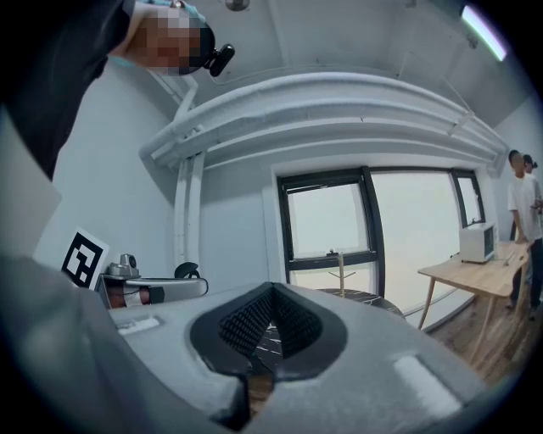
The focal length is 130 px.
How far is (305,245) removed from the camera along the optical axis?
1.265 meters

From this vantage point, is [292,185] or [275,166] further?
[292,185]

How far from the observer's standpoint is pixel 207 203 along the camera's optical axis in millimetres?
1160

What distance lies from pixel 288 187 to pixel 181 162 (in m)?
1.110

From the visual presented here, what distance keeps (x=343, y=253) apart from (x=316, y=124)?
1214 mm

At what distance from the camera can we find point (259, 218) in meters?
1.015

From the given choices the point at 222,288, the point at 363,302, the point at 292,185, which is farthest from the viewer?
the point at 292,185

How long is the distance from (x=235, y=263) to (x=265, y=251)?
0.923ft

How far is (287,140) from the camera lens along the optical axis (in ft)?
3.469

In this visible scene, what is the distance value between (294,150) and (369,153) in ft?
2.176

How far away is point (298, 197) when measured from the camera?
1.331 metres

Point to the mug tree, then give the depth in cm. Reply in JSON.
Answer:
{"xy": [341, 272], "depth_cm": 58.6}

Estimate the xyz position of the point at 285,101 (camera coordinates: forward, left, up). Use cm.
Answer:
(66.0, -8.3, 76.3)

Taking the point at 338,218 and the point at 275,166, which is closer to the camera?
the point at 275,166

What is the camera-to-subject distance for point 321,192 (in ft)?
4.194

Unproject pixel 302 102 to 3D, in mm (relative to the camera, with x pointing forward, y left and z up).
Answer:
(693, -205, 794)

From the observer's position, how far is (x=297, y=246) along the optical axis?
128.0 centimetres

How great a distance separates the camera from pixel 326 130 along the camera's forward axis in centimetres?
95.8
